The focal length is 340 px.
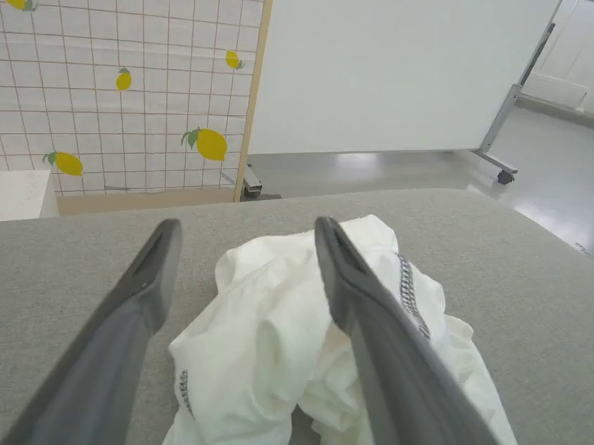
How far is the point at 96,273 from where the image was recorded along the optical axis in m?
0.258

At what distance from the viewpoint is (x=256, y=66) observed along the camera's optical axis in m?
0.765

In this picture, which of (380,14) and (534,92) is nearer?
(380,14)

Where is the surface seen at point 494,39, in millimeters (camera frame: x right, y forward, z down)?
(674, 1256, -631)

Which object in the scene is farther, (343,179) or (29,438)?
(343,179)

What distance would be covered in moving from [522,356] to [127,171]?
791mm

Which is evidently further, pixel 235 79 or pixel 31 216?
pixel 235 79

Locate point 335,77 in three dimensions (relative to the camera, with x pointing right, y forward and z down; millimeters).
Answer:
(114, 1064, -447)

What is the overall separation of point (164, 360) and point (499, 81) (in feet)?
5.167

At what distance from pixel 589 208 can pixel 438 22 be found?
994mm

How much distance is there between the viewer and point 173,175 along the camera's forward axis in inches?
33.10

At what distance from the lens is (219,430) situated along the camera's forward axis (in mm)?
157

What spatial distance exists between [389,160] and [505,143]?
839mm

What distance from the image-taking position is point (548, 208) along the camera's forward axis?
4.708 ft

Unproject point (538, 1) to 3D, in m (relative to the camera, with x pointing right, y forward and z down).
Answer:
(0.811, 1.231, -0.749)

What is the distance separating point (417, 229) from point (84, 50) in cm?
66.3

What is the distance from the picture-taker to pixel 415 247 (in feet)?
1.318

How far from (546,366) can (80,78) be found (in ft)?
2.652

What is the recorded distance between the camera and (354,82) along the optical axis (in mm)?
1108

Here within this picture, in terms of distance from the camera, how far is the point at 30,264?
0.248 meters

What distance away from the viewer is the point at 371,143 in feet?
4.282

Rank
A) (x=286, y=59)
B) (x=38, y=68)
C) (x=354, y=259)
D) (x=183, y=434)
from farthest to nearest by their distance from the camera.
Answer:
1. (x=286, y=59)
2. (x=38, y=68)
3. (x=183, y=434)
4. (x=354, y=259)

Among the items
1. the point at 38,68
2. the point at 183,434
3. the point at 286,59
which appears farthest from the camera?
the point at 286,59
